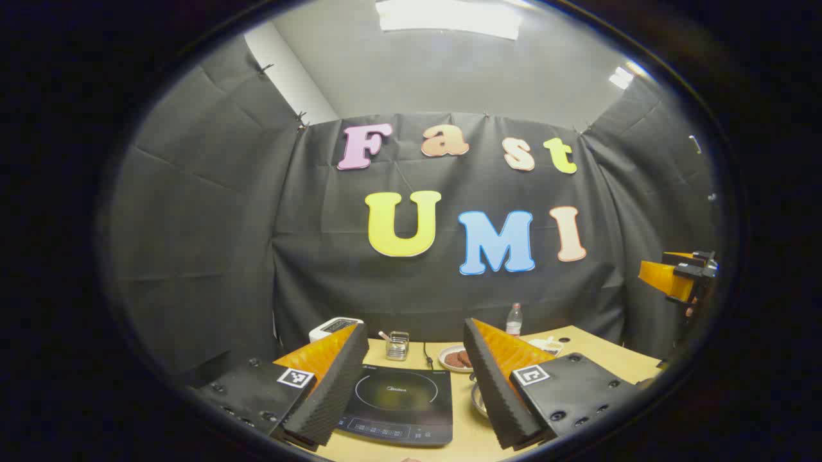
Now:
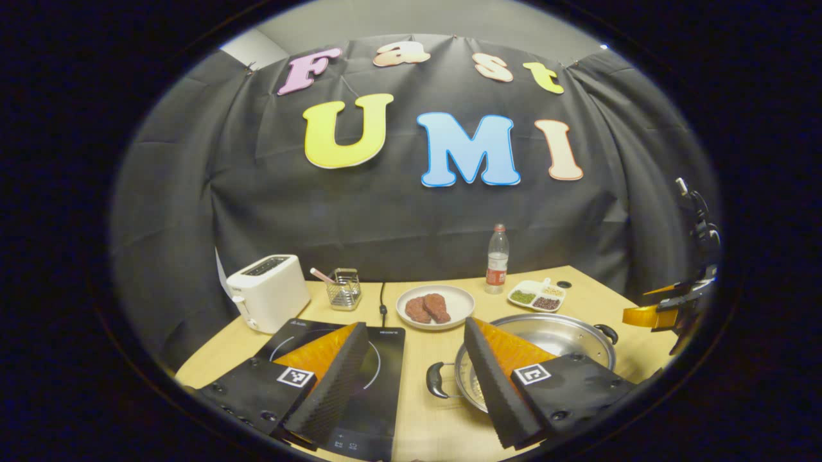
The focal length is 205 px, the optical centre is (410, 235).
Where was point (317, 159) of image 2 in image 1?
[380, 246]
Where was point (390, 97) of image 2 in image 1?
[439, 196]
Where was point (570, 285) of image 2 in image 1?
[569, 340]
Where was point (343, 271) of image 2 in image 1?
[397, 333]
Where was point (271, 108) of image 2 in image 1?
[333, 183]
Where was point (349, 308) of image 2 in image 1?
[401, 359]
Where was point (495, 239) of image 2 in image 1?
[512, 313]
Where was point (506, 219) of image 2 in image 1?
[521, 297]
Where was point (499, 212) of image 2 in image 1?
[516, 291]
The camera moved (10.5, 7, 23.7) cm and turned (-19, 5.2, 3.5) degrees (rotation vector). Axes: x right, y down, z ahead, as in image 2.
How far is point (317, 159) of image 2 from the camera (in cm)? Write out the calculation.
Same point in image 1: (380, 246)
Lens distortion: too large to triangulate
Estimated depth ≈ 63.4 cm
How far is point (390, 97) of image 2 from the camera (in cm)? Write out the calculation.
Same point in image 1: (439, 196)
Lens distortion: too large to triangulate
Estimated depth ≈ 60.1 cm
